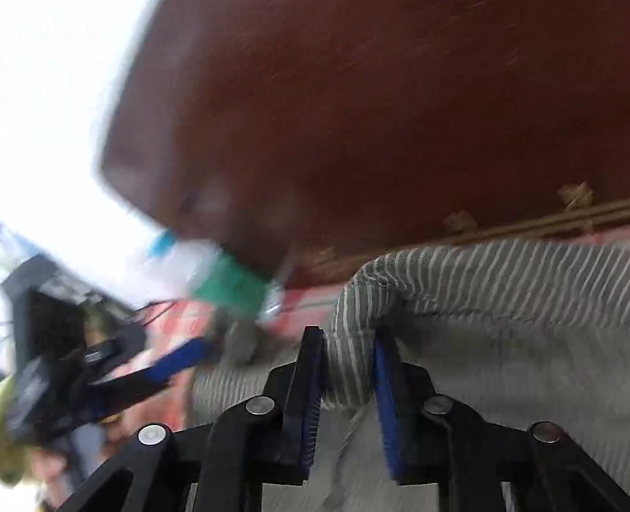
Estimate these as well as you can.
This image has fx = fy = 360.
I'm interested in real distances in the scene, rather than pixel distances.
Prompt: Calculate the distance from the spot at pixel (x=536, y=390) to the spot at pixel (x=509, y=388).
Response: About 17 millimeters.

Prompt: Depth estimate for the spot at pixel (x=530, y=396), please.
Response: About 158 millimeters.

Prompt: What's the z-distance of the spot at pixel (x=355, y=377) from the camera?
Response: About 106 millimeters.

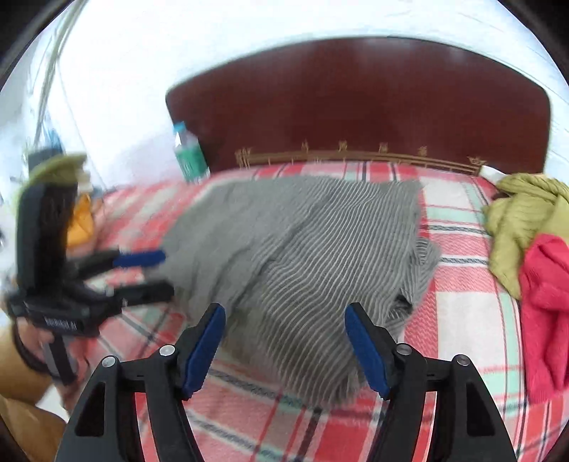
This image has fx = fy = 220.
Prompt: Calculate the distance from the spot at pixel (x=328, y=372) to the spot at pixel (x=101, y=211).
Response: About 588 millimeters.

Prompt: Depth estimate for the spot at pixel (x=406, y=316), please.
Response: About 166 millimeters.

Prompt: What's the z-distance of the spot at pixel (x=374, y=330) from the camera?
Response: About 90 millimeters.

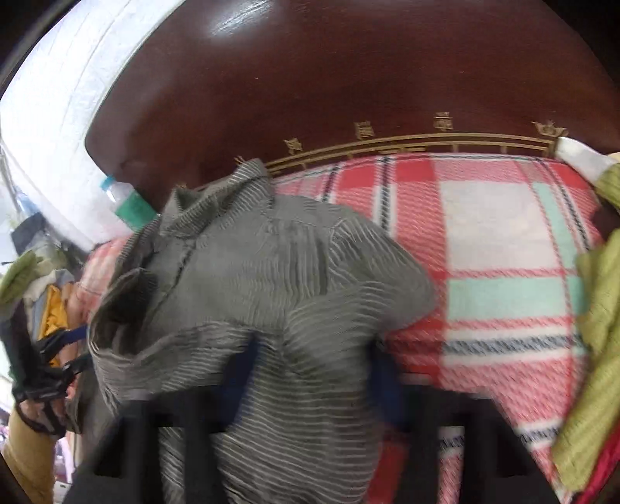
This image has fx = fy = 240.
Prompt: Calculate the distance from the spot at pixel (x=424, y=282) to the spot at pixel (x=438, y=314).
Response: About 18 millimeters.

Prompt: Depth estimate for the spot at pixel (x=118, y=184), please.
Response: About 306 millimeters.

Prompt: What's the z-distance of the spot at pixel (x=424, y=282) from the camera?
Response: About 110 millimeters.

